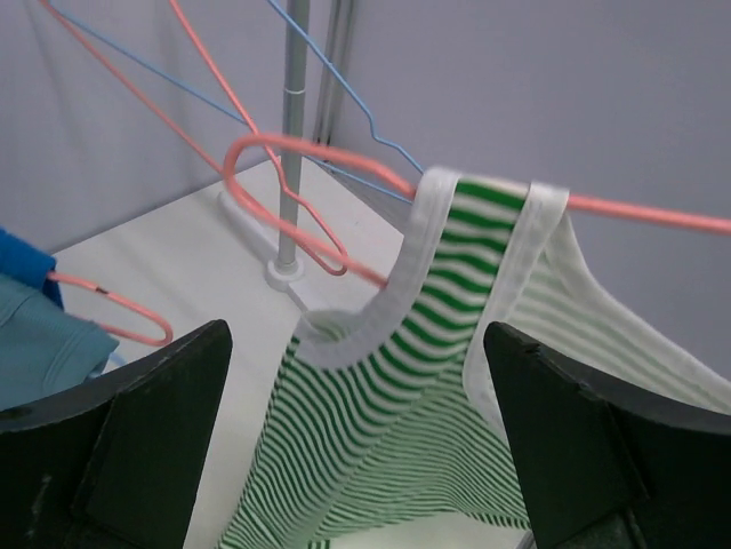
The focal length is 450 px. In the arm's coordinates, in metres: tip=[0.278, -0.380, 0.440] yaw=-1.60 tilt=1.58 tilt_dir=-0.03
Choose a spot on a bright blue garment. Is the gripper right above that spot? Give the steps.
Bright blue garment: pixel (24, 263)
Going straight down, the gripper lands at: (308, 479)
Gap right in the picture ≈ -0.164 m
Gap up in the picture ≈ 0.072 m
Picture right, in the arm's axes = (cos(yaw), sin(yaw)) = (cos(-1.60), sin(-1.60)) = (-0.029, -1.000)
Picture up, in the arm's axes = (-sin(yaw), cos(yaw)) = (1.000, -0.029)
Move = gap right × picture right + gap up × picture up = -0.164 × (-0.029, -1.000) + 0.072 × (1.000, -0.029) = (0.077, 0.162) m
Target = tip + move = (0.278, -0.380) + (0.077, 0.162) = (0.355, -0.218) m
Distance to move = √(0.077² + 0.162²) = 0.179 m
Lined up (within 0.02 m)? 0.179 ≥ 0.02, so no
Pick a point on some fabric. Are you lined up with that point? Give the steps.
Fabric: pixel (51, 349)
Going straight down, the gripper lands at: (308, 479)
Gap right in the picture ≈ -0.151 m
Gap up in the picture ≈ 0.047 m
Picture right, in the arm's axes = (cos(yaw), sin(yaw)) = (cos(-1.60), sin(-1.60)) = (-0.029, -1.000)
Picture up, in the arm's axes = (-sin(yaw), cos(yaw)) = (1.000, -0.029)
Move = gap right × picture right + gap up × picture up = -0.151 × (-0.029, -1.000) + 0.047 × (1.000, -0.029) = (0.051, 0.150) m
Target = tip + move = (0.278, -0.380) + (0.051, 0.150) = (0.329, -0.230) m
Distance to move = √(0.051² + 0.150²) = 0.158 m
Lined up (within 0.02 m)? 0.158 ≥ 0.02, so no
